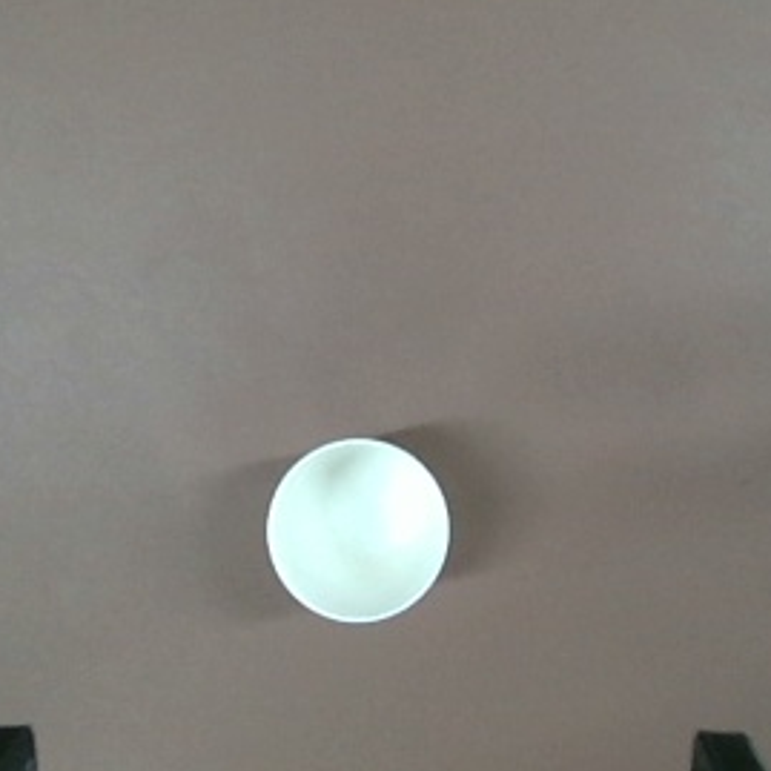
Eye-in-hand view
[INFO] estimated width of the cup (cm): 8.3
